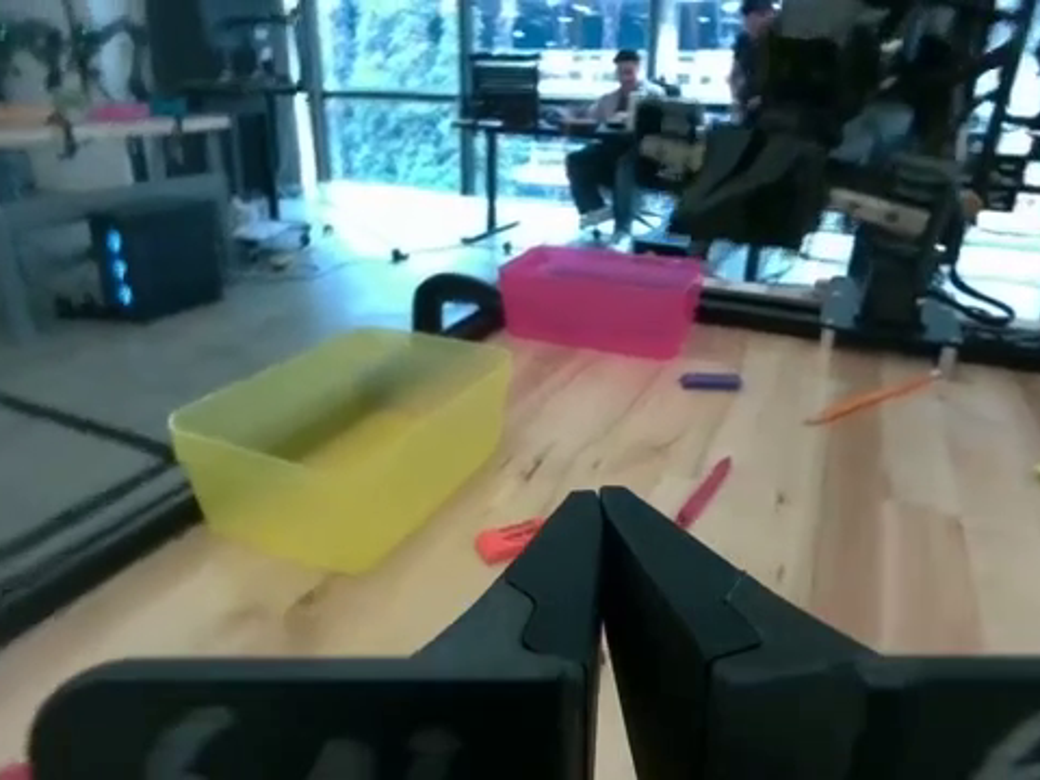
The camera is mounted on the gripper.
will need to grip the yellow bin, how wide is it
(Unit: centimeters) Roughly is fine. 19 cm
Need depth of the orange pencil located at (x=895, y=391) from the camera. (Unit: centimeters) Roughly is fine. 59 cm
